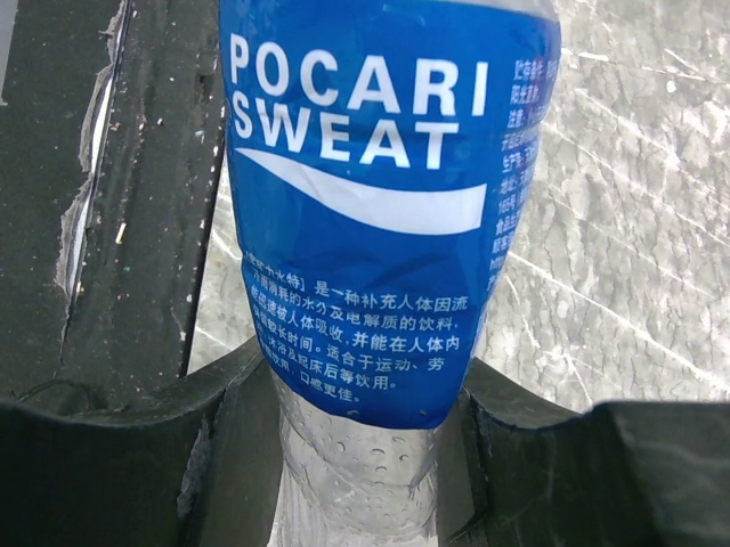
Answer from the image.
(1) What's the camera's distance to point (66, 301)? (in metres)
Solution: Approx. 0.236 m
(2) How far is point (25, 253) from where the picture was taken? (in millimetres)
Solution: Approx. 235 mm
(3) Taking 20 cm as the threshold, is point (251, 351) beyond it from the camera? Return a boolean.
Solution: False
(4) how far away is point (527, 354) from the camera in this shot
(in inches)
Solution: Approx. 10.2 in
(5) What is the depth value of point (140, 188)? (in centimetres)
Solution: Approx. 24.3 cm
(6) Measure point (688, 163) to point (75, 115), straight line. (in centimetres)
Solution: Approx. 35.3 cm
